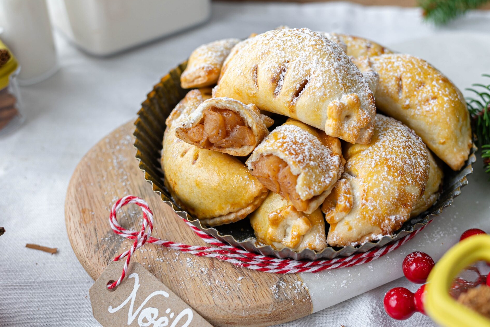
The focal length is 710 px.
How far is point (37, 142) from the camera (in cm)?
63.0
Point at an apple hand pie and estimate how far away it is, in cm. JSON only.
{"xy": [300, 81], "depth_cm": 44.4}
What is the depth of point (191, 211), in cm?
47.9
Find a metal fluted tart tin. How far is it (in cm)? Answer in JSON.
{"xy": [243, 228], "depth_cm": 49.6}
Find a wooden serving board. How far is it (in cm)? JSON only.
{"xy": [167, 265], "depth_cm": 47.0}
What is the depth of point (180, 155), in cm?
47.2
